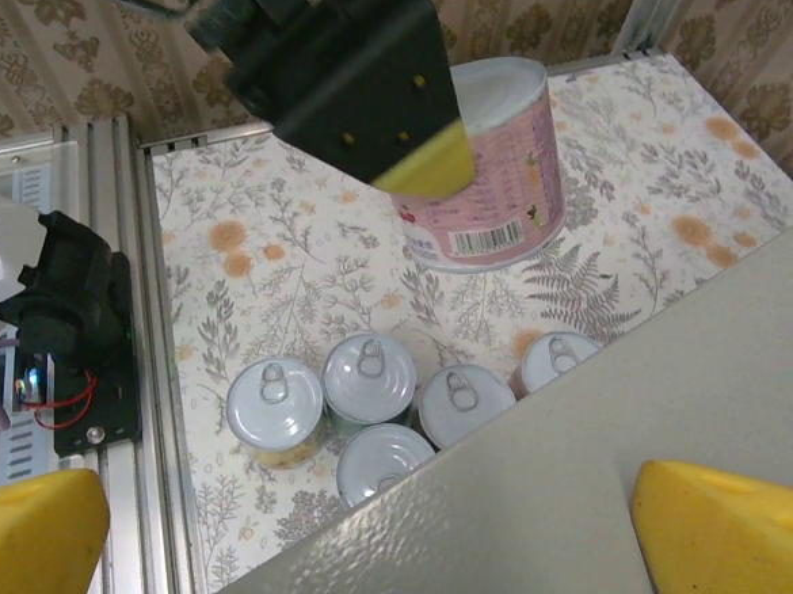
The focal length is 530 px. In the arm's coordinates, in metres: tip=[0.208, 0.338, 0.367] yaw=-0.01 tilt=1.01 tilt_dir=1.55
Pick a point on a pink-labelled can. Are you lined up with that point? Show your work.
Pink-labelled can: pixel (477, 229)
Spot straight below the gripper: (369, 493)
Offset right in the picture ≈ 0.045 m
Offset up in the picture ≈ 0.107 m
Picture right, in the arm's axes = (cos(yaw), sin(yaw)) = (cos(-0.01), sin(-0.01)) = (1.000, -0.010)
Picture up, in the arm's axes = (-sin(yaw), cos(yaw)) = (0.010, 1.000)
Move = offset right · picture right + offset up · picture up = 0.045 · (1.000, -0.010) + 0.107 · (0.010, 1.000) = (0.046, 0.107) m
New position = tip + move = (0.208, 0.338) + (0.046, 0.107) = (0.254, 0.445) m
Distance to move = √(0.046² + 0.107²) = 0.116 m
Lined up (within 0.02 m)? 0.116 ≥ 0.02, so no
